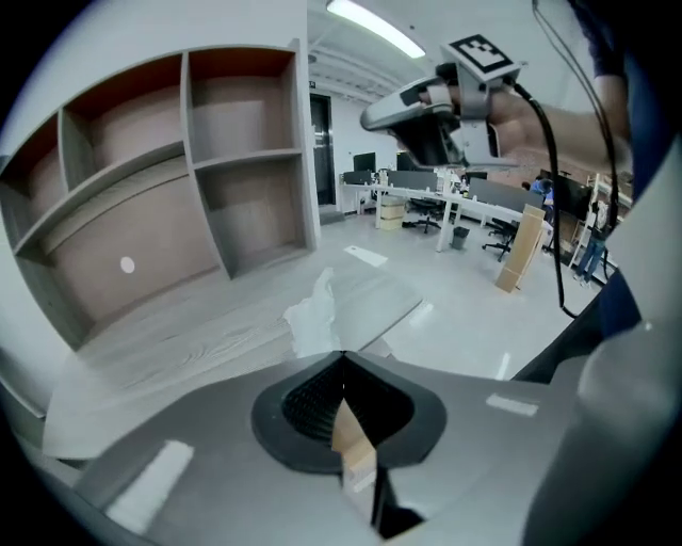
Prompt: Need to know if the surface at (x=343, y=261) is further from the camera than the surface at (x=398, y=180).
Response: No.

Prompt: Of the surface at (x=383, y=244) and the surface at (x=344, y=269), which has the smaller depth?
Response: surface at (x=344, y=269)

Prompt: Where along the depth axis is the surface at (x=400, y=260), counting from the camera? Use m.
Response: 1.74

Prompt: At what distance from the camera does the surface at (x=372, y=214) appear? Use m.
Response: 3.56

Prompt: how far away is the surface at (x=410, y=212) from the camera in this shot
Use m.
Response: 3.46

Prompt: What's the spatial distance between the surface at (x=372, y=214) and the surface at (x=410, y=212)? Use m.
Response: 0.91

